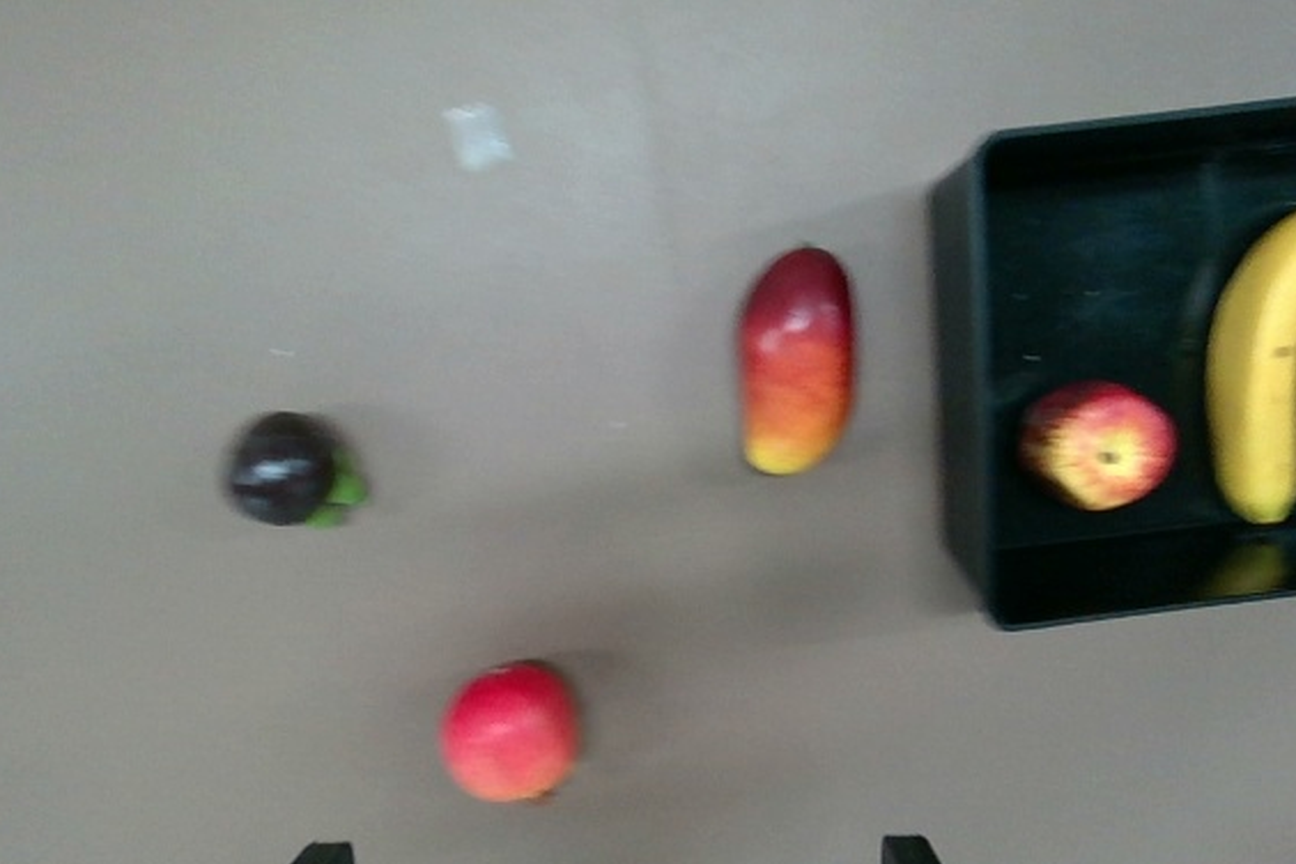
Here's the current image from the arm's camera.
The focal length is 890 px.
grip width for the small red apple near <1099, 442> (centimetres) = 7.5
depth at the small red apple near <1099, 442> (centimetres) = 46.5
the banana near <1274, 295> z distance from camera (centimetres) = 47.9
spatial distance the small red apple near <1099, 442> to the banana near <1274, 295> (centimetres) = 13.2
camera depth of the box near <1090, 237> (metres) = 0.502
